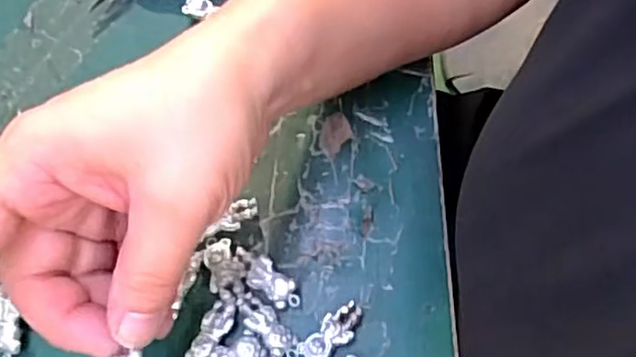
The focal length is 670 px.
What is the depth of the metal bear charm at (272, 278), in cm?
28.3
